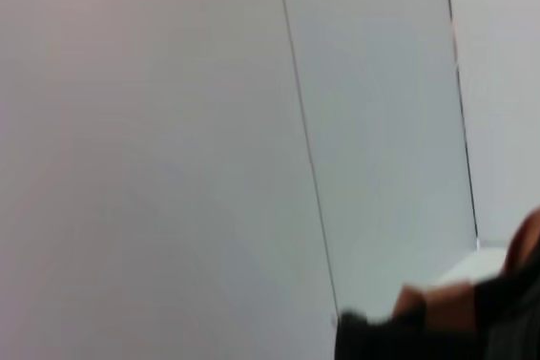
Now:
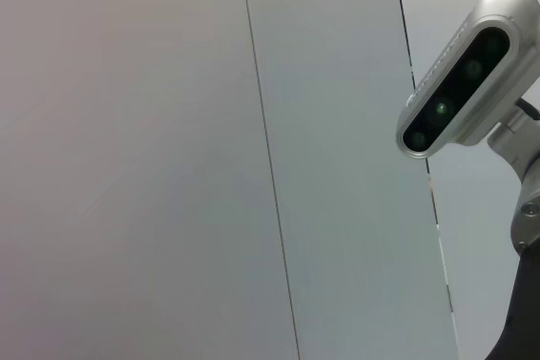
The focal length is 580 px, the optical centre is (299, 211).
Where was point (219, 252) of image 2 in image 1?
[231, 77]
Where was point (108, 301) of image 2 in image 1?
[121, 126]
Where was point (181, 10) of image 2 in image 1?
out of view
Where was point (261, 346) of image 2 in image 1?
[278, 174]
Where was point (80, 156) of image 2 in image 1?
out of view
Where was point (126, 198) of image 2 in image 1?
[127, 14]
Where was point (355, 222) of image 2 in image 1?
[370, 46]
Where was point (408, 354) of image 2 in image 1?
[421, 184]
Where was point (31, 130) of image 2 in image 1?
out of view
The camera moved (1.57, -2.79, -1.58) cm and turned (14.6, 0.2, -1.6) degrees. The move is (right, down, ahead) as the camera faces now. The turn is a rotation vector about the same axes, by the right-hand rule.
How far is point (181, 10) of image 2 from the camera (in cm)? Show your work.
Match in image 1: out of view, so can't triangulate
Estimated depth ≈ 61.9 cm
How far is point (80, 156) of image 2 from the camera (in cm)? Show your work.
Match in image 1: out of view, so can't triangulate
Estimated depth ≈ 50.9 cm
